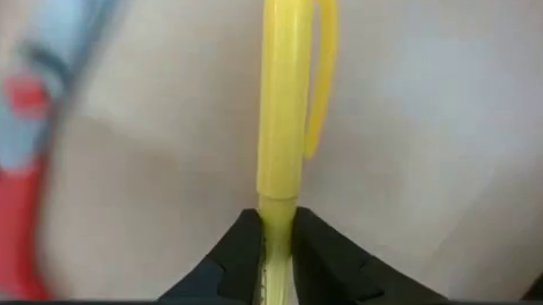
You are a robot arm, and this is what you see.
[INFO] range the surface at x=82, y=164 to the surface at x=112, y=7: 4.9 centimetres
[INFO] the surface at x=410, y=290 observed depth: 6.3 centimetres
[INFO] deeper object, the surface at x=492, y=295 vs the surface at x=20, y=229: the surface at x=492, y=295
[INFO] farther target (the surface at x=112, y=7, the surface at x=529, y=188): the surface at x=529, y=188
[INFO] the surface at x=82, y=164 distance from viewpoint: 11.3 centimetres
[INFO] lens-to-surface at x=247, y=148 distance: 11.6 centimetres
